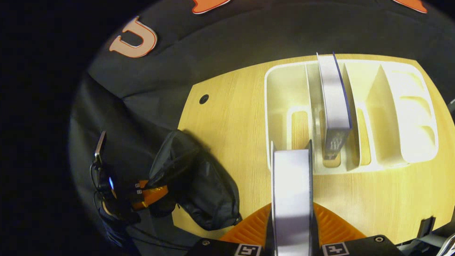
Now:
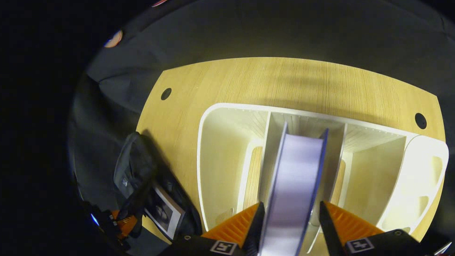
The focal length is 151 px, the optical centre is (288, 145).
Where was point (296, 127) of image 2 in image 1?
[320, 79]
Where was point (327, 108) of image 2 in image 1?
hidden
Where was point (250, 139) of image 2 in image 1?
[289, 107]
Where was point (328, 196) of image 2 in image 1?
[352, 104]
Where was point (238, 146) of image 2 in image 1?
[282, 110]
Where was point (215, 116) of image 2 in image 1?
[273, 76]
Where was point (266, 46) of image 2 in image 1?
[282, 51]
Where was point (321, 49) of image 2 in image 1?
[319, 47]
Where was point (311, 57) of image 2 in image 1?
[314, 54]
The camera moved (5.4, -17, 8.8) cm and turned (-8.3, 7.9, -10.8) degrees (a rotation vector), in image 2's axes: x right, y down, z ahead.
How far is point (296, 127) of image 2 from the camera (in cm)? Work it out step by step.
Same point in image 1: (320, 79)
Lens distortion: too large to triangulate
Estimated depth: about 18.1 cm
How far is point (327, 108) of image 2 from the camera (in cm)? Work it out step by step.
Same point in image 1: hidden, so can't triangulate
Estimated depth: about 33.5 cm
